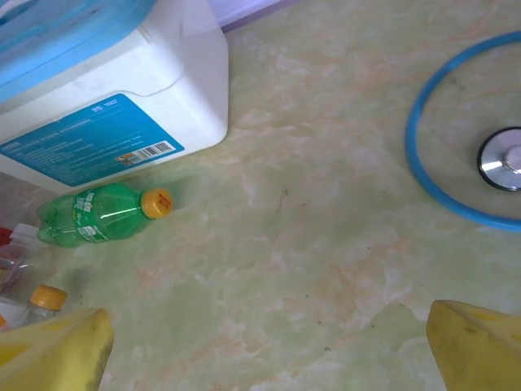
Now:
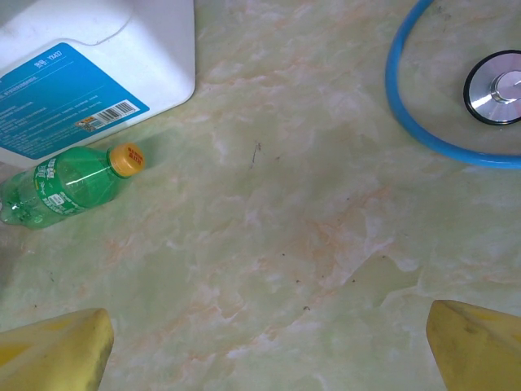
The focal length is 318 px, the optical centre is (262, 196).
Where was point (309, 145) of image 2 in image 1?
[333, 194]
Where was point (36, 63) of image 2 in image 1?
[93, 109]
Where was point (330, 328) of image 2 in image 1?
[349, 370]
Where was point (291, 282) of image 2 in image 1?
[314, 323]
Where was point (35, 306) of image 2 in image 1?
hidden
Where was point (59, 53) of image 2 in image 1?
[115, 101]
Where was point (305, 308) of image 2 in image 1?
[326, 349]
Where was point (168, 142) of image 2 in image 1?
[199, 181]
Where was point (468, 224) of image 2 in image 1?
[480, 280]
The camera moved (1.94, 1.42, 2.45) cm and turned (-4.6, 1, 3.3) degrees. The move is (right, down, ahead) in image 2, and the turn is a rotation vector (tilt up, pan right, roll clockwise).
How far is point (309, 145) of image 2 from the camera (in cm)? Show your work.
Same point in image 1: (333, 194)
Lens distortion: small
Corrected for the turn = (333, 194) rotated by (4.6, -1, -3.3) degrees = (327, 165)
Disparity in y = 165 − 145 = 20 px
Pixels from centre = 165 − 196 = -31 px
Depth = (focal length × move down − pixels from centre × move ahead) / disparity = (318 × 1.42 − (-31) × 2.45) / 20 = (451.56 − (-75.95)) / 20 = 527.51 / 20 = 26.4 cm
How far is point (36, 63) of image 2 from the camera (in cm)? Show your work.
Same point in image 1: (93, 109)
Lens distortion: small
Corrected for the turn = (93, 109) rotated by (4.6, -1, -3.3) degrees = (76, 90)
Disparity in x = 76 − 36 = 40 px
Pixels from centre = 76 − 262 = -186 px
Depth = (focal length × move right − pixels from centre × move ahead) / disparity = (318 × 1.94 − (-186) × 2.45) / 40 = (616.92 − (-455.7)) / 40 = 1072.62 / 40 = 26.8 cm
